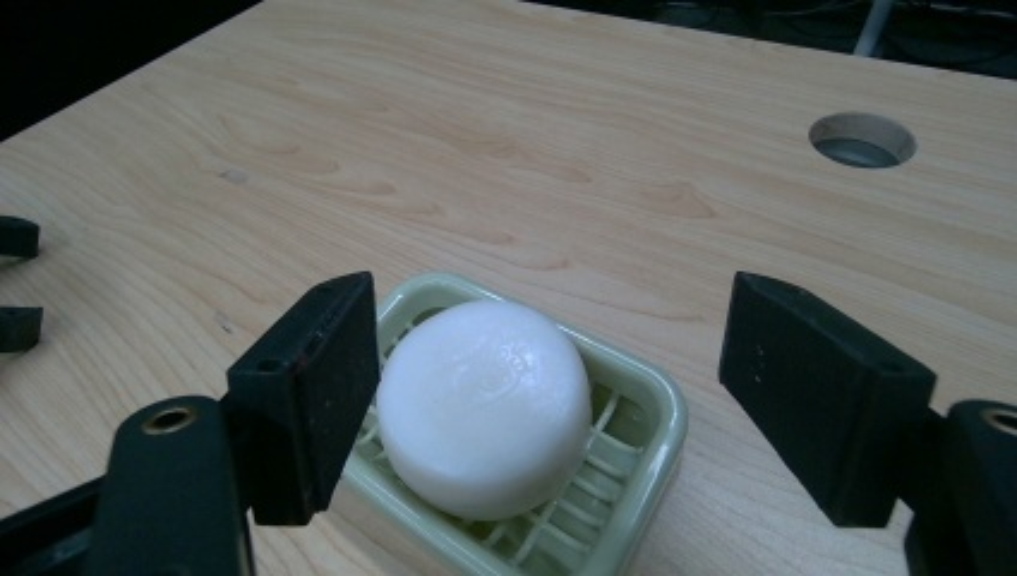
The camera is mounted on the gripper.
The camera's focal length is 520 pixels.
1. Find the true width of the round white soap bar. (in centimeters) No need to be exact.
6 cm
2. Measure the round white soap bar at (480, 390) to the pale green soap dish at (576, 534), straight line. (in centimeters) No need to be exact.
5 cm
3. At what distance from the camera does the pale green soap dish appear? (in centimeters) No need to be exact.
16 cm
